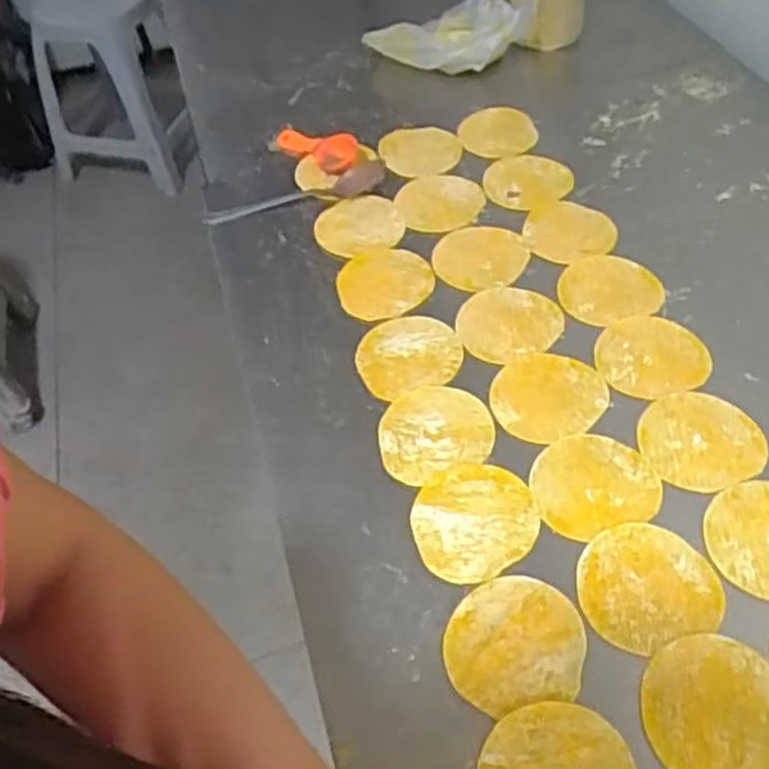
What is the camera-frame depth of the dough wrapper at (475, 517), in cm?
53.1
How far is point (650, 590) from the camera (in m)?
0.489
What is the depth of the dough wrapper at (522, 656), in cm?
47.1
